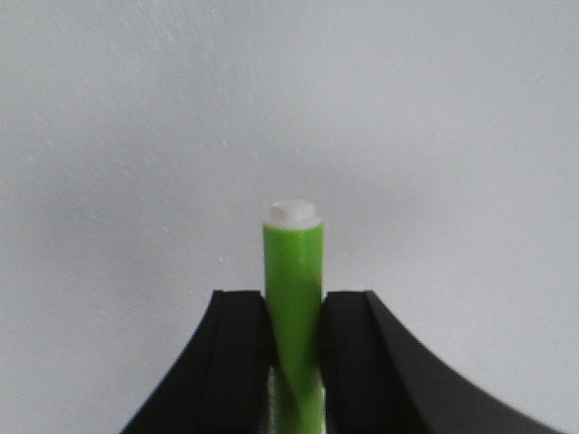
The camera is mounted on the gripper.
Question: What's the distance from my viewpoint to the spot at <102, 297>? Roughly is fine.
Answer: 7 inches.

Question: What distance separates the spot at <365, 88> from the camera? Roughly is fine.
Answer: 7 inches.

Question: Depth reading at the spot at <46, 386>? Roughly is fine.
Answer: 7 inches.

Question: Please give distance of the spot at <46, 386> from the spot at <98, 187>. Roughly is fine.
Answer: 3 inches.

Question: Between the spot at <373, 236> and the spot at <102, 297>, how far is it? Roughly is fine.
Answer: 4 inches.

